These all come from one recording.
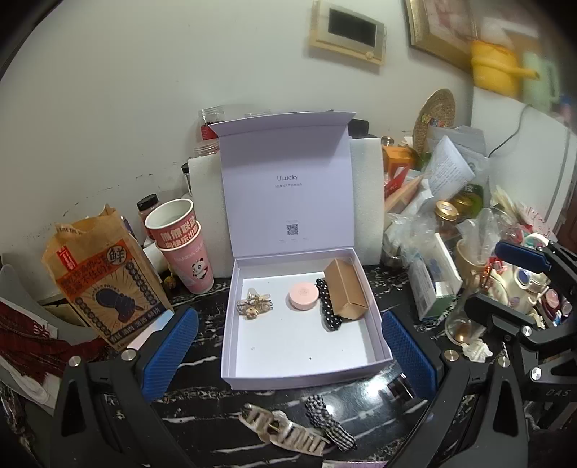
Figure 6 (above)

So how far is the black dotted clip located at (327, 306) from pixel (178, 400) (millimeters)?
292

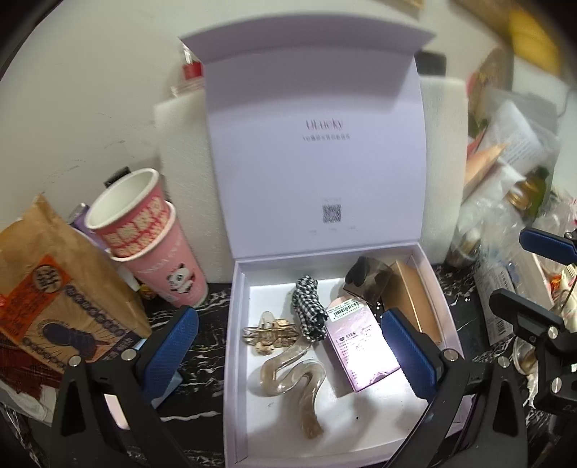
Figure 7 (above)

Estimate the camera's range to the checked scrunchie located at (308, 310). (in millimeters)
189

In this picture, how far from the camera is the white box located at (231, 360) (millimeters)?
181

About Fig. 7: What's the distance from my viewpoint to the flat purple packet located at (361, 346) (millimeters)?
187

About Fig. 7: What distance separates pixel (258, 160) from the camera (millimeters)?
201

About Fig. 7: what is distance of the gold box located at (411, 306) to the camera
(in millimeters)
189

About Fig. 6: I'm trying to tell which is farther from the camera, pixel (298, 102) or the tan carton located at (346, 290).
pixel (298, 102)

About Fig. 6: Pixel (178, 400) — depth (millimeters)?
248

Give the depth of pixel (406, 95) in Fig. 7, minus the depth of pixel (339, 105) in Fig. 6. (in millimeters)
-354

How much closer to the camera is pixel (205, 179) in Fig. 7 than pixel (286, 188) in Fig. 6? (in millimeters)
155

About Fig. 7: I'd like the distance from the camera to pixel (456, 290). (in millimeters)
246

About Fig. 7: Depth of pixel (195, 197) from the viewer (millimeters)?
222

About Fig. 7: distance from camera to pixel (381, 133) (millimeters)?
186

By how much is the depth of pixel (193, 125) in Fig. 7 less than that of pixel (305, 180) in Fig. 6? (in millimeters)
179

